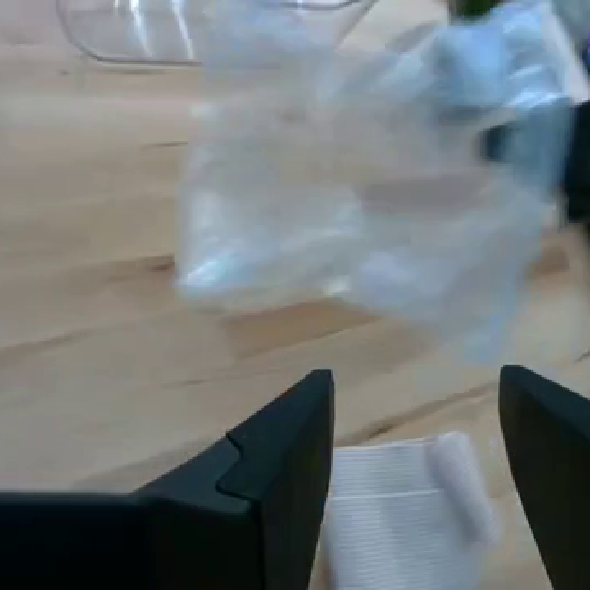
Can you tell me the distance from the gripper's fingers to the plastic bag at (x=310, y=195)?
14.4 in

